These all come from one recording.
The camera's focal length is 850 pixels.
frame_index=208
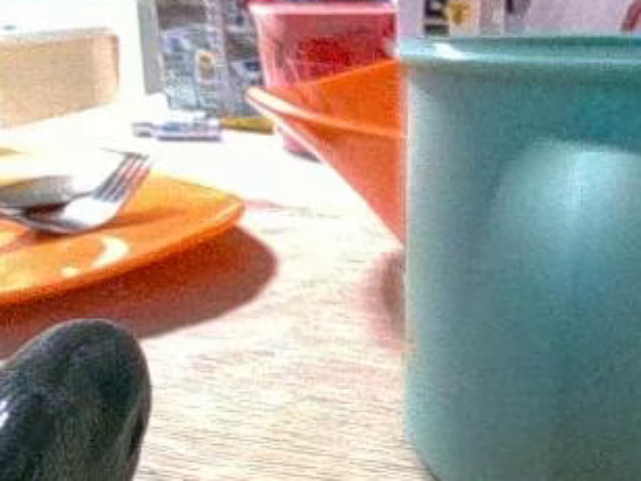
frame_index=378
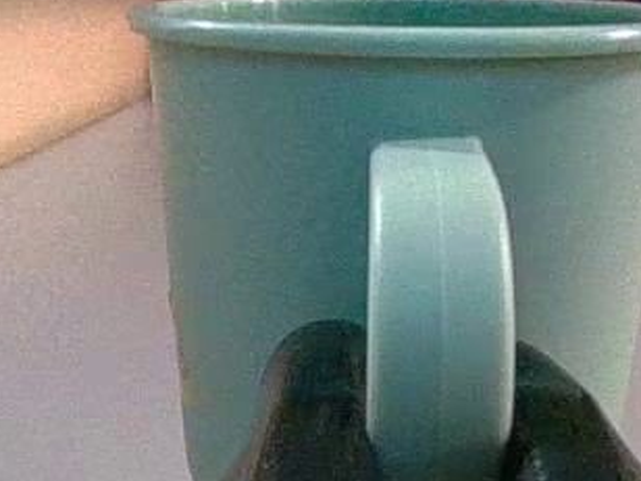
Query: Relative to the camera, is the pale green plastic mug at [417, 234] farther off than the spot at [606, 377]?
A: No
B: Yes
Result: A: No
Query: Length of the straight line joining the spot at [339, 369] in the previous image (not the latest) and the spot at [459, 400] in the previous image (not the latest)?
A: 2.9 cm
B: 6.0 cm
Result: B: 6.0 cm
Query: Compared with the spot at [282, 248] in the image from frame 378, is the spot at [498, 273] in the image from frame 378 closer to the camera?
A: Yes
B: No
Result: A: Yes
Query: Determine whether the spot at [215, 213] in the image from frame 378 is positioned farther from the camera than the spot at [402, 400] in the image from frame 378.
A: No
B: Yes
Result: B: Yes
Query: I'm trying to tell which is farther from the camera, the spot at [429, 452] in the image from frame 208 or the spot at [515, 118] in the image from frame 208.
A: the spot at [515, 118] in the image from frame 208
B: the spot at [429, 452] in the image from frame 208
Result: B: the spot at [429, 452] in the image from frame 208
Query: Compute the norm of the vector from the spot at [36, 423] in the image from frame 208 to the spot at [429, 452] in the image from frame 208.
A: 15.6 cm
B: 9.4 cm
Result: B: 9.4 cm
